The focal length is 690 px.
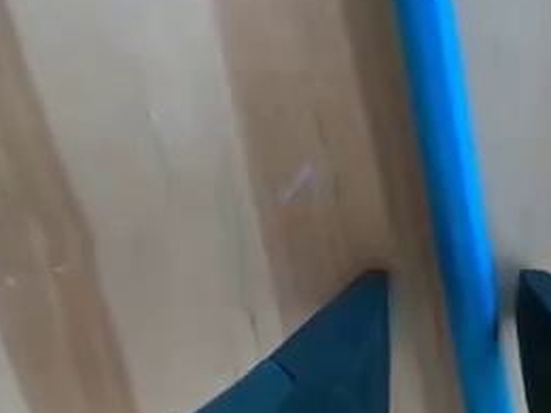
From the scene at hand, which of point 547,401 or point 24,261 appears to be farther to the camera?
point 24,261

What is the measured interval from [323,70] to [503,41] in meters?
0.03

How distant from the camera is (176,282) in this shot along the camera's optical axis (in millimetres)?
111

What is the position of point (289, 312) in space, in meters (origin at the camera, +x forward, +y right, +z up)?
(0.111, 0.003, -0.017)

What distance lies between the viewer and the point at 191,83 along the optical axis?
0.10m

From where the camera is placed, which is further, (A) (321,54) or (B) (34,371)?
(B) (34,371)

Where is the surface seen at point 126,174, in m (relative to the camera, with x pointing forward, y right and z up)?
(0.106, -0.021, 0.005)

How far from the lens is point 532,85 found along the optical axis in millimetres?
95

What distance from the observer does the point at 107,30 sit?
99 mm

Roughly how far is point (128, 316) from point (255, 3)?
5.2 cm

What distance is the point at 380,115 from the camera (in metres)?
0.10

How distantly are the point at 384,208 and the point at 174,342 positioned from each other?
0.04 m

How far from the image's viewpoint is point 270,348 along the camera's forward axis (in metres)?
0.11

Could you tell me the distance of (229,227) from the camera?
0.11 meters

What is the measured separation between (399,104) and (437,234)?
0.02 metres

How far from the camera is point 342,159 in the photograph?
102mm

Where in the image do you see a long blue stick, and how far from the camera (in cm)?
(435, 202), 9.8 cm
